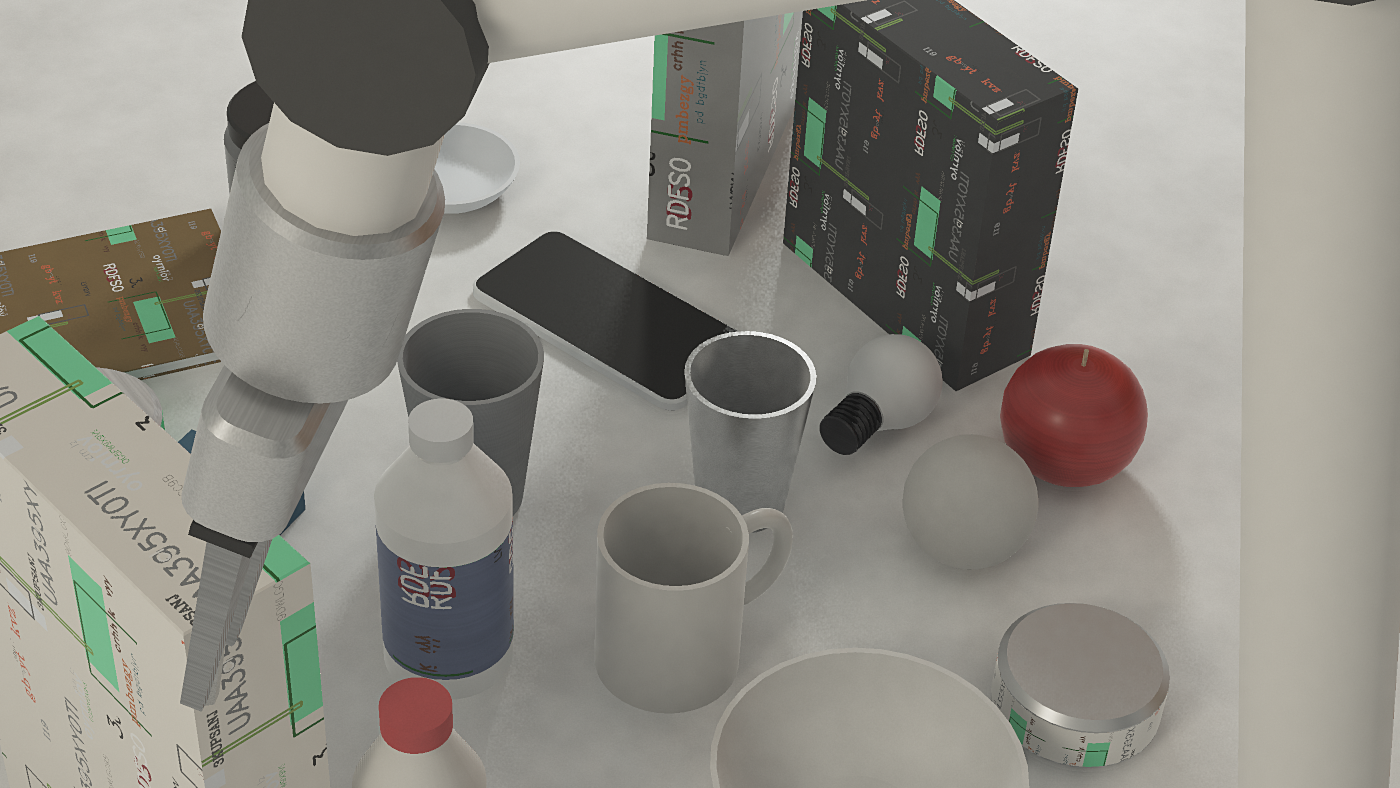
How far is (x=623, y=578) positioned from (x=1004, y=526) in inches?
8.45

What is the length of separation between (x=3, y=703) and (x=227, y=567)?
37.2 centimetres

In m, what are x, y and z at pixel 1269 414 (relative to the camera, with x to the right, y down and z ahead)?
(0.157, 0.006, 0.672)

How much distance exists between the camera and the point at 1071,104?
4.277 ft

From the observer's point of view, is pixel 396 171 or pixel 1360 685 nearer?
pixel 396 171

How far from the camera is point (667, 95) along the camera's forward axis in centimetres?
141.6

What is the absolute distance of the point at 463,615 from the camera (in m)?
1.171

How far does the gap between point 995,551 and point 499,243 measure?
0.395 m

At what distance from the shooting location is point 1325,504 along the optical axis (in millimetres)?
680

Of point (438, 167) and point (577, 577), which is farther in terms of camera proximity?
point (438, 167)

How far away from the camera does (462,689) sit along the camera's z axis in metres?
1.206

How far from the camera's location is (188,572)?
90.1 centimetres

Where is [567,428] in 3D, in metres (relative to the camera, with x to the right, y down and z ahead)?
(-0.074, 0.019, 1.361)

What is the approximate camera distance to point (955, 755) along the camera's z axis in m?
1.172

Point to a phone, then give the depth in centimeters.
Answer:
(601, 315), 142.3 centimeters

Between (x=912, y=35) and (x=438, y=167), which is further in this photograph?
(x=438, y=167)

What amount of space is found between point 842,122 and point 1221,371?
26.6 centimetres

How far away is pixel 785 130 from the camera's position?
158.3 cm

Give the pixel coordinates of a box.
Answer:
[928,175]
